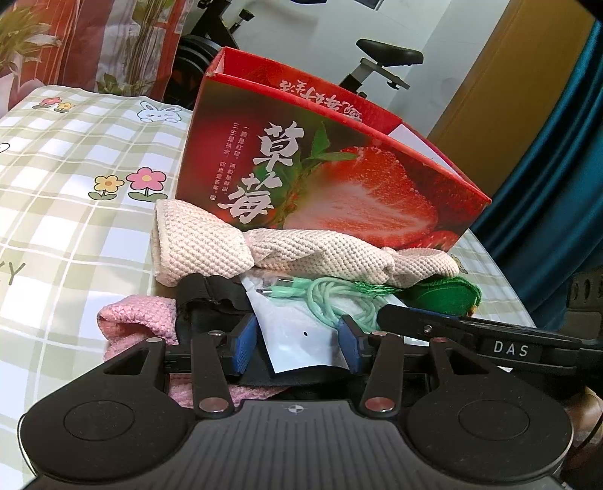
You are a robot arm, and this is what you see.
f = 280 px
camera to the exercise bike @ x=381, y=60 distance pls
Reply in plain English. From where the picture was taken, the exercise bike @ x=381, y=60 is about 30.9 in away.
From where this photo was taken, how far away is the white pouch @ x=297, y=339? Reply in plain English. Along the camera's viewing axis, the white pouch @ x=297, y=339 is 5.6 in out.
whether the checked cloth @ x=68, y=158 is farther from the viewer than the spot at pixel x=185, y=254 Yes.
